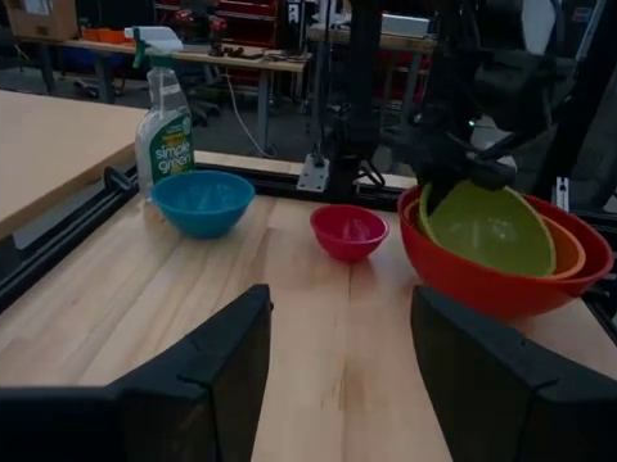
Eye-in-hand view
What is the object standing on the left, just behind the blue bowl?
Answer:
A spray bottle
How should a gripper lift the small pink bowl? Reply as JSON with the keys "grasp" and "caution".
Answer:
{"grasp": "pinch the rim with one finger inside and one outside", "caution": "grip gently and keep it level while lifting"}
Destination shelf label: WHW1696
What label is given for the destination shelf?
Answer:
The destination shelf label is WHW1696.
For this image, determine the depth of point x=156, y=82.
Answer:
64.5 centimeters.
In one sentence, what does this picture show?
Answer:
A pale wooden work surface in a workshop holds several colourful bowls and a spray bottle, with black gripper fingers in the foreground and dark robotic equipment behind.
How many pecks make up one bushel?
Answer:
Four pecks
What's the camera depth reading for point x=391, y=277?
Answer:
59.5 centimeters.
